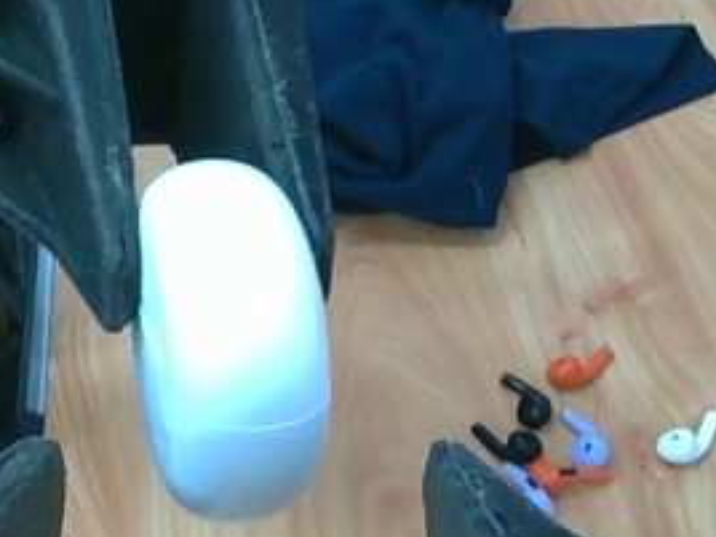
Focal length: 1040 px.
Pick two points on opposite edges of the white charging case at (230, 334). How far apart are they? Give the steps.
Actual size ≈ 4.7 cm
Edge pixels: (219, 162), (242, 519)
Size in pixels = √((242 - 219)² + (519 - 162)²) = 358 px
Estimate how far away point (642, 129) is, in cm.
56.1
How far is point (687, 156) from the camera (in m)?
0.541
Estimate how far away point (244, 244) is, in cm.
12.7
